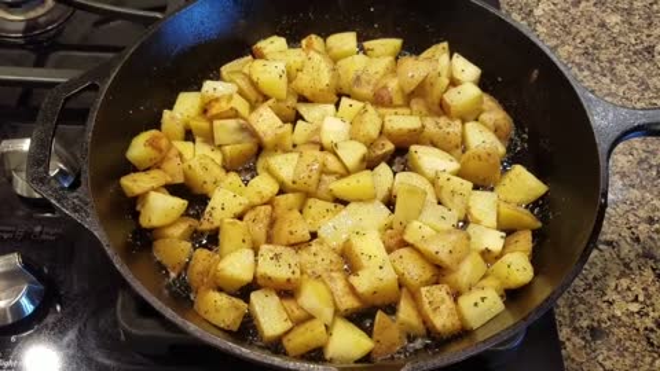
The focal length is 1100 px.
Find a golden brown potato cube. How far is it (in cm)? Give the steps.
Pixel: (446, 248)
Edges: (417, 249), (469, 245)
Apparent span = √((469 − 417)² + (249 − 245)²) = 52 px
Real span ≈ 3.1 cm
Depth = focal length × real span ÷ apparent span = 1100 × 3.1 ÷ 52 = 65.6 cm
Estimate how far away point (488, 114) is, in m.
0.743
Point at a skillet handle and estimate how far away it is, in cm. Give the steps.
Pixel: (44, 147)
Edges: (57, 206), (69, 80)
Apparent span = √((69 − 57)² + (206 − 80)²) = 127 px
Real span ≈ 7.1 cm
Depth = focal length × real span ÷ apparent span = 1100 × 7.1 ÷ 127 = 61.5 cm
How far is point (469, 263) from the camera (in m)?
0.663
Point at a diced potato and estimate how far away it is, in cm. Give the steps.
Pixel: (520, 186)
Edges: (495, 186), (547, 188)
Apparent span = √((547 − 495)² + (188 − 186)²) = 52 px
Real span ≈ 3.4 cm
Depth = focal length × real span ÷ apparent span = 1100 × 3.4 ÷ 52 = 71.9 cm
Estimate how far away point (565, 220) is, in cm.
68.7
